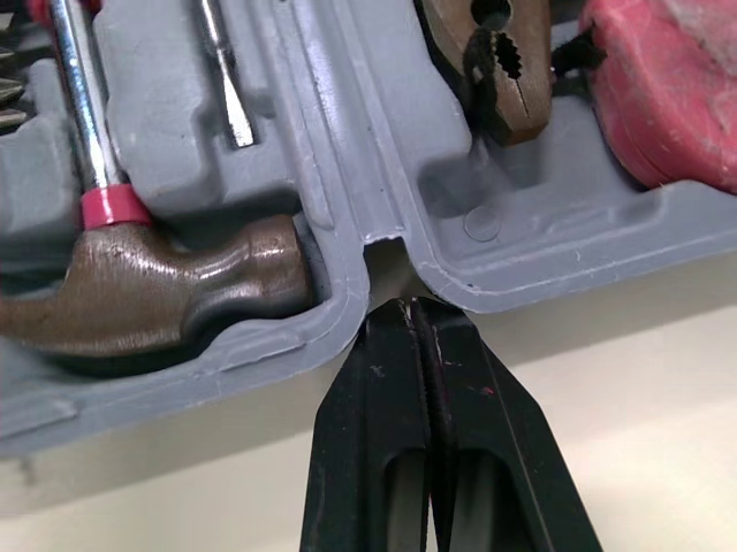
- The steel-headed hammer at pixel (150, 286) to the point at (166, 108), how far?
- 3.8 cm
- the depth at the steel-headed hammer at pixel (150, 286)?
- 8.9 cm
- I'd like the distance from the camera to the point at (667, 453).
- 9.3 cm
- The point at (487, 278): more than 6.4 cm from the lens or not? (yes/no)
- yes
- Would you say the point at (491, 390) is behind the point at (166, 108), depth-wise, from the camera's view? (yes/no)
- no
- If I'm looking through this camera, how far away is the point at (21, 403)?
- 8.3 cm
